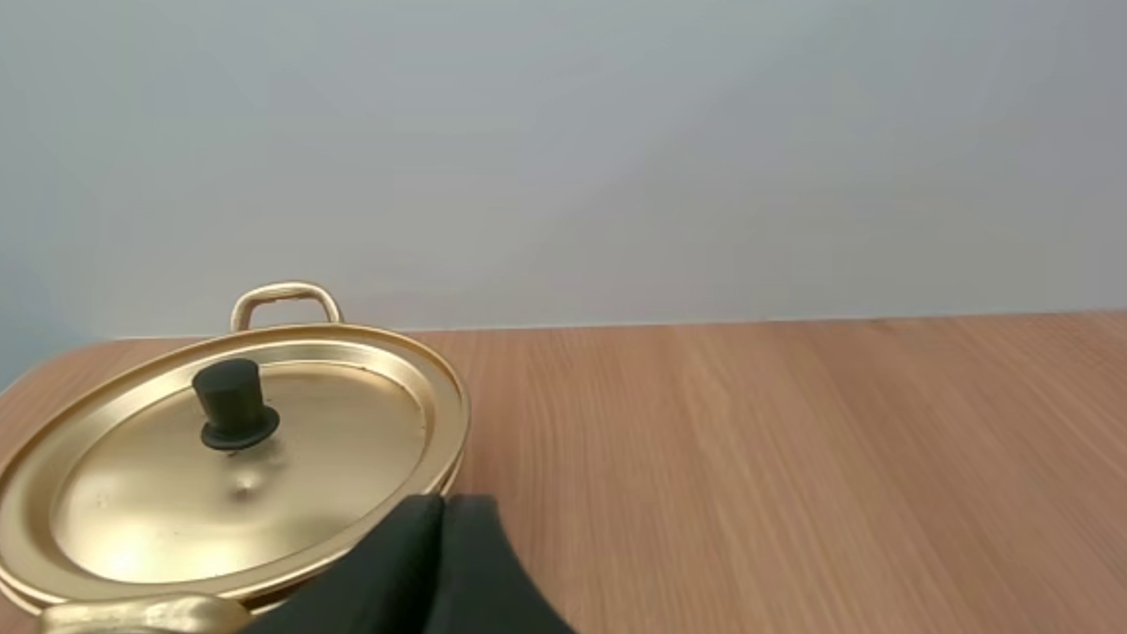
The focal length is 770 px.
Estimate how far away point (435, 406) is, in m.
0.293
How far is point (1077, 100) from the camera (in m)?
0.429
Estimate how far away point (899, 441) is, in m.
0.374
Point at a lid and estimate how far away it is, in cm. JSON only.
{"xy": [225, 468], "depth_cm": 26.9}
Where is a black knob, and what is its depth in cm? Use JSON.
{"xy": [241, 419], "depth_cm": 28.1}
